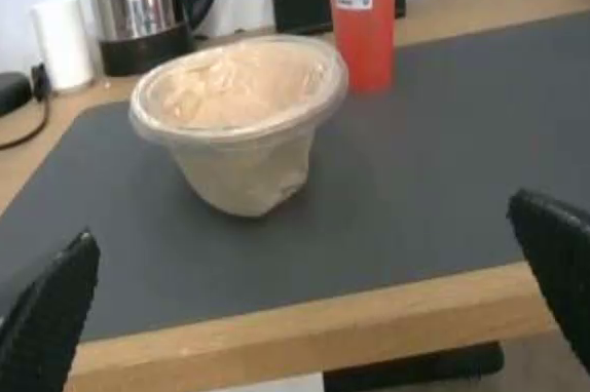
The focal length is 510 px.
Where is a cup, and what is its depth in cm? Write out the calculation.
Location: (59, 20)
Endpoints: (41, 49), (86, 38)
Apparent size = √((86 − 41)² + (49 − 38)²) = 46 px
Real size ≈ 6.3 cm
Distance = focal length × real size / apparent size = 510 × 6.3 / 46 = 69.8 cm
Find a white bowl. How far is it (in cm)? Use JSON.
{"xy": [250, 86], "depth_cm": 45.1}
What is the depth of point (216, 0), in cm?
88.8
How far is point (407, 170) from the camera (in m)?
0.379
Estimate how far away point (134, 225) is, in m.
0.380
